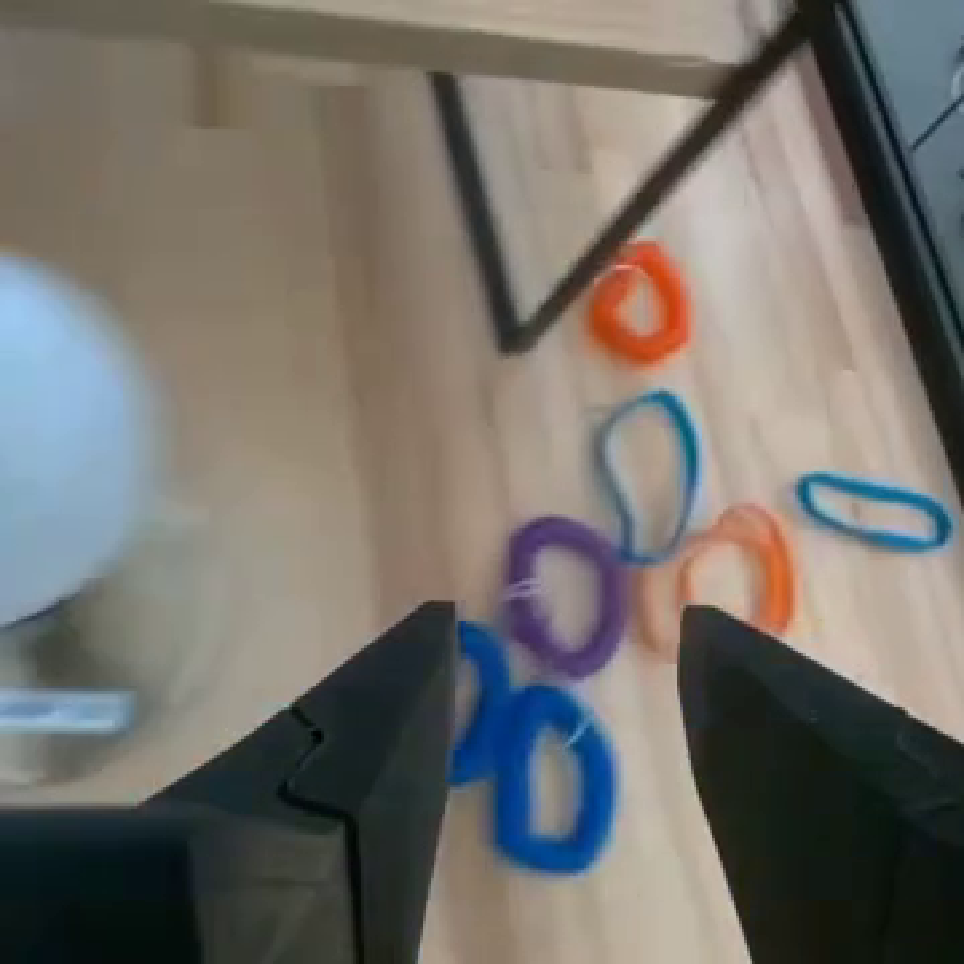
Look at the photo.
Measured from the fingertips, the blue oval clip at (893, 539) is 30.1 cm away.
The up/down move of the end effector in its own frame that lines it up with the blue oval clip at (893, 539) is 9.4 cm down.
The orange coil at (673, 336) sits 26.1 cm from the gripper's fingertips.
